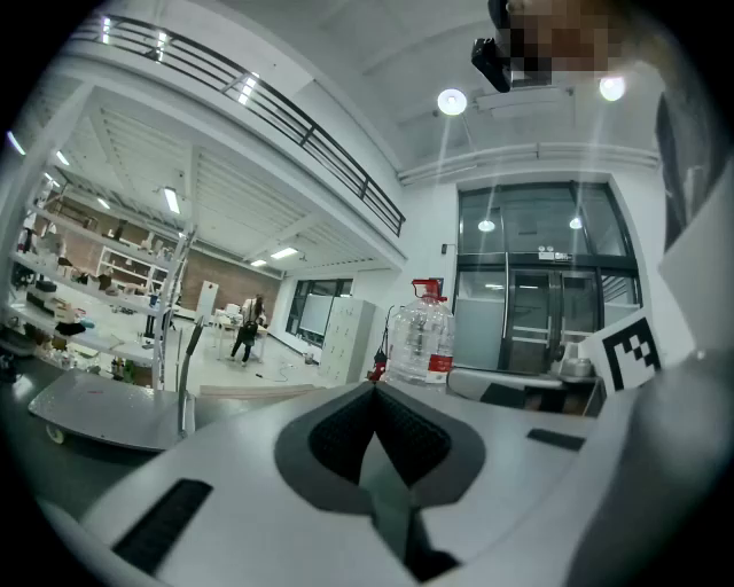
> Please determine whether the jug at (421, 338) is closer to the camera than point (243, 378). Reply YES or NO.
YES
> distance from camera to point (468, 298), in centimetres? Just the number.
294.9
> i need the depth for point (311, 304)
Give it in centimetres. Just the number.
571.2
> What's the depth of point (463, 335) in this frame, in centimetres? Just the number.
283.6
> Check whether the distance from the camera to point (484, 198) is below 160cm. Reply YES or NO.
NO
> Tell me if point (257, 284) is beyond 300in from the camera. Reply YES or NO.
NO
